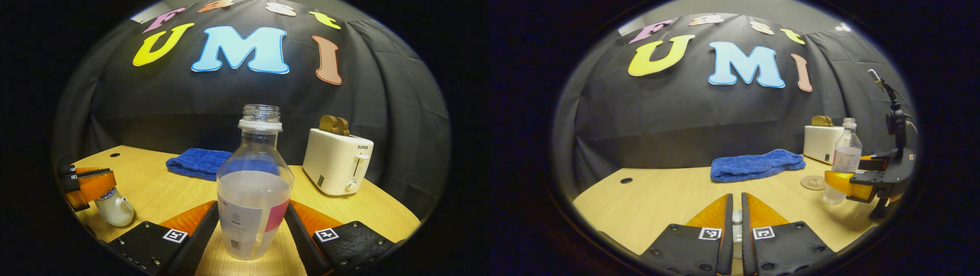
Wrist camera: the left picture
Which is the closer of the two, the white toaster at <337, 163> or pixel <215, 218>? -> Pixel <215, 218>.
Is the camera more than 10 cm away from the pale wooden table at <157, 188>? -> Yes.
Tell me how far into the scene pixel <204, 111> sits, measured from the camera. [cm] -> 44.5 cm.
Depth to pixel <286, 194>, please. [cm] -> 9.2 cm.
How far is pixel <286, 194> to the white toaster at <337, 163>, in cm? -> 21.6 cm.
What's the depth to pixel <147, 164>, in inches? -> 14.1 in.
